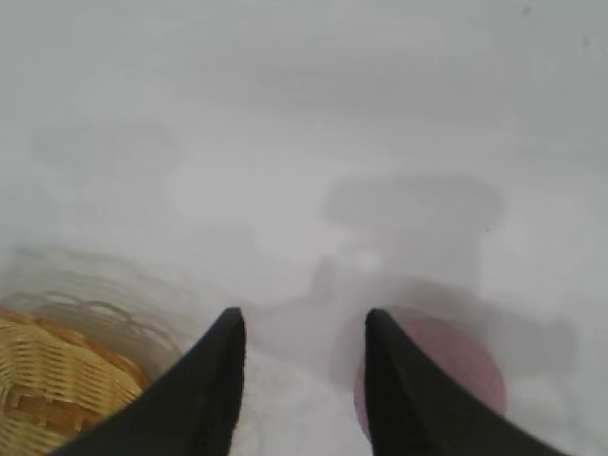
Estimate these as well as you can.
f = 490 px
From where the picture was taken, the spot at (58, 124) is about 31.5cm away.
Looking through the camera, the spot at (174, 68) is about 30.0cm away.
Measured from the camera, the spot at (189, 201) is 28.8cm away.
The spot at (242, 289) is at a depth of 27.5cm.
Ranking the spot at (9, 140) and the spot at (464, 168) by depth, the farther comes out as the spot at (9, 140).
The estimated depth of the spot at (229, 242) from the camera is 28.0cm.
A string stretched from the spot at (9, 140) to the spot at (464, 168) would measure 28.5cm.
